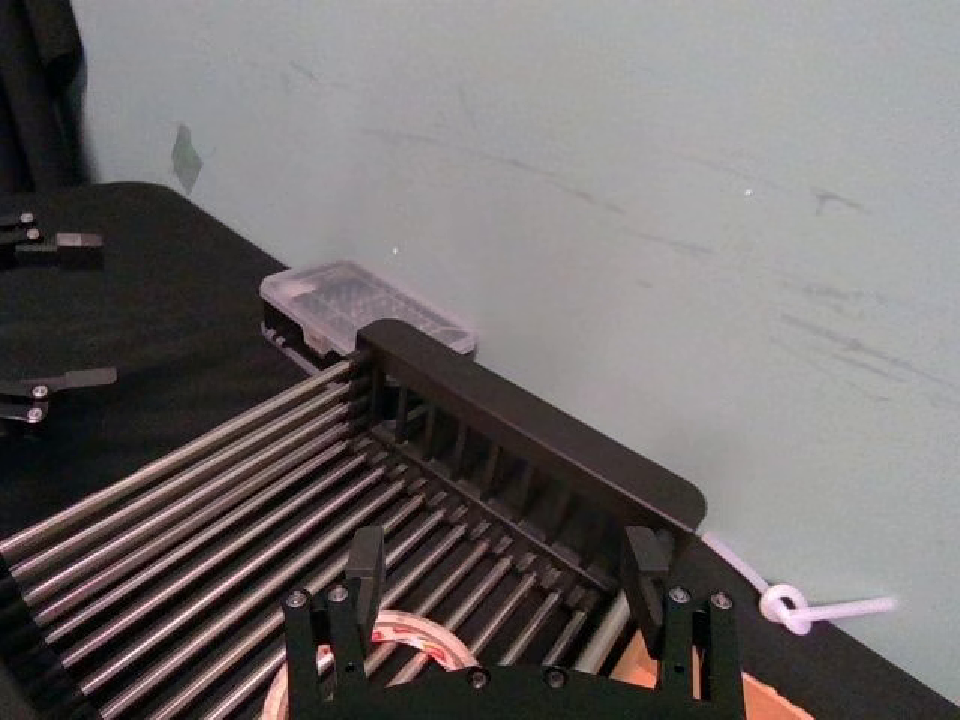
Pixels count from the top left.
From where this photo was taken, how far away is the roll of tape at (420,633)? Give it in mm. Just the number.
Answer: 270
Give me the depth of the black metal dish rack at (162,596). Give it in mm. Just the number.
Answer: 277
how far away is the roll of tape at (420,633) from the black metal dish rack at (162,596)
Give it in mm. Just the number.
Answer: 124
